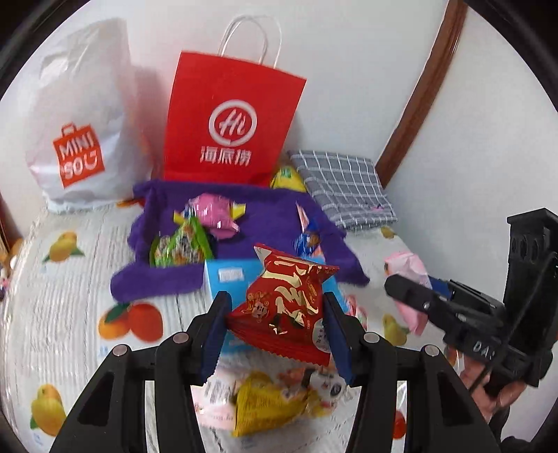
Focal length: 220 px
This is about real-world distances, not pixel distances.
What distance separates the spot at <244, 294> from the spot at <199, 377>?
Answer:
About 14.3 cm.
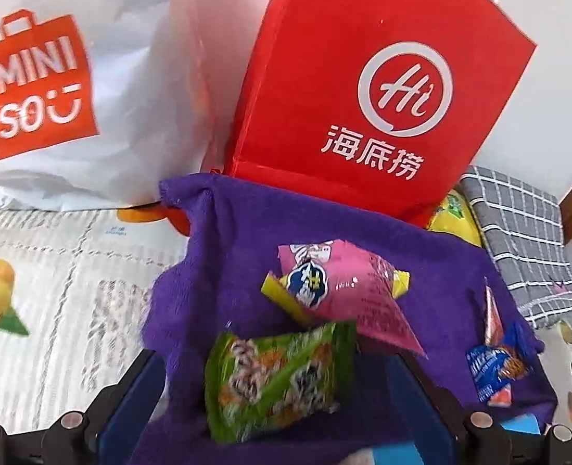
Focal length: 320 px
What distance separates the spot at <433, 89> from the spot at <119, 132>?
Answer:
About 23.7 cm.
